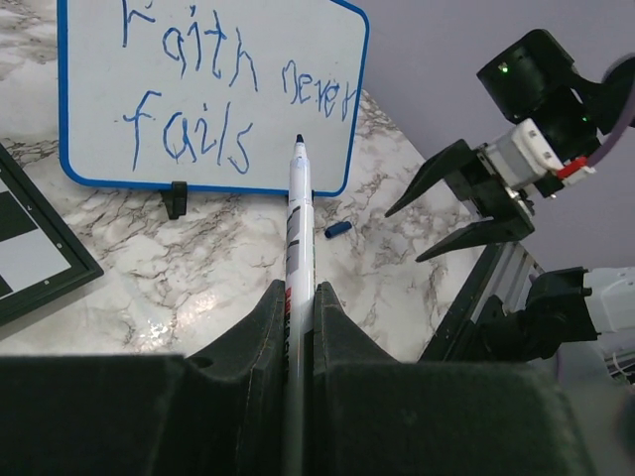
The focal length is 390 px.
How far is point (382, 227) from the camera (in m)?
0.546
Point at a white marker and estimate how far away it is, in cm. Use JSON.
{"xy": [301, 255], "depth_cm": 13.0}
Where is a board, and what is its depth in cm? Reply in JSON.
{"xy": [45, 262], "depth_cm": 26.3}
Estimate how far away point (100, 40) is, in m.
0.289
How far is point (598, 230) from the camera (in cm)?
67.2
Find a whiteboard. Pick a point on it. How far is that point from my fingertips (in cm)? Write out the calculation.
Where the fingertips would meet: pixel (303, 291), depth ≈ 14.9 cm
Whiteboard: pixel (194, 91), depth ≈ 34.0 cm
Ahead = object depth - fingertip depth = 34.0 - 14.9 = 19.1 cm
Right of the fingertips ≈ -10.4 cm
Down from the fingertips ≈ -15.2 cm
Distance = √(ahead² + right² + down²) = √(19.1² + (-10.4)² + (-15.2)²) = 26.5 cm
